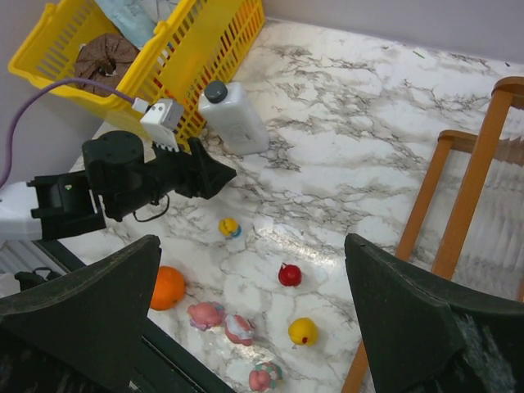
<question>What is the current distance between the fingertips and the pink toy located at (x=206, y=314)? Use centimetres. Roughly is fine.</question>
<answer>41</answer>
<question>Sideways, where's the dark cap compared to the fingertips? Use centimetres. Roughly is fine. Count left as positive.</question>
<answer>7</answer>
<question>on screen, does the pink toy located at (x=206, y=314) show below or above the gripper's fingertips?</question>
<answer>below</answer>
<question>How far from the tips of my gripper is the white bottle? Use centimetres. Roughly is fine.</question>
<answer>40</answer>
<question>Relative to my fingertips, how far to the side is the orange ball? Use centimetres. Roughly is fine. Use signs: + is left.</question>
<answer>15</answer>
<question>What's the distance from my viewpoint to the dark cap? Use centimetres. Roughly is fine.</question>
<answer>50</answer>
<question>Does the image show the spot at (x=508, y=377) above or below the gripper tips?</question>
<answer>below</answer>
